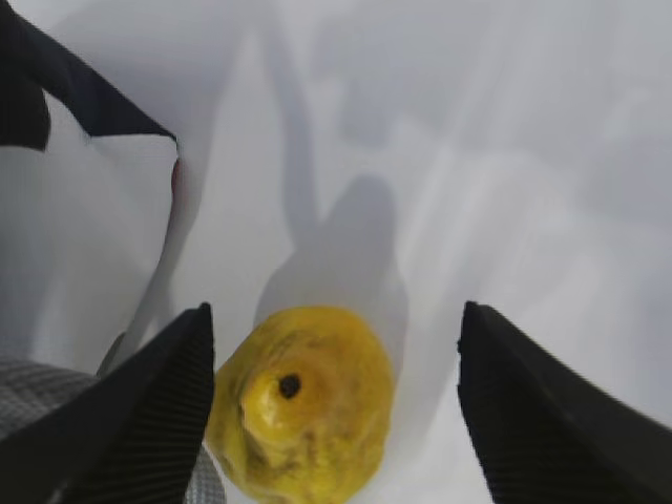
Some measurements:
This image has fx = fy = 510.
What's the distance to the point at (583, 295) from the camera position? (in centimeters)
Approx. 22.3 cm

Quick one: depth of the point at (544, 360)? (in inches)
Approx. 3.6 in

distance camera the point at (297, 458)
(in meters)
Approx. 0.186 m

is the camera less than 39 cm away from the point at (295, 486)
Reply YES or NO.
YES

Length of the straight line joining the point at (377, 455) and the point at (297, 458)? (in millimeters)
Approx. 41 mm

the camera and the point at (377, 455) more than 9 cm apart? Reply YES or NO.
YES

